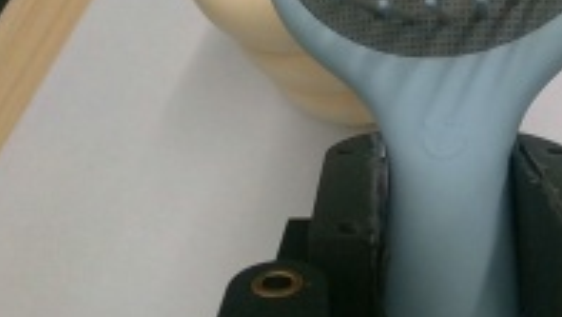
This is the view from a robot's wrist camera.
<question>The spot at (529, 301) is how far from the camera, in inches? Roughly is fine. Spell it out.</question>
<answer>Three inches</answer>
<question>Measure the spot at (164, 132) to the spot at (81, 272), straight line. Measure in inches. Roughly is fine. Spell it out.</question>
<answer>Three inches</answer>
<question>which one is more distant the spot at (81, 272) or the spot at (552, 98)</question>
<answer>The spot at (81, 272)</answer>
<question>Estimate how far from the lens the spot at (166, 232) is. Measure in inches. Roughly is fine. Spell it out.</question>
<answer>Twelve inches</answer>
<question>What's the depth of the spot at (124, 107) in this frame, in inches? Roughly is fine. Spell it out.</question>
<answer>Fourteen inches</answer>
<question>Which of these is closer to the viewer: the spot at (164, 132) or the spot at (529, 118)?</question>
<answer>The spot at (529, 118)</answer>
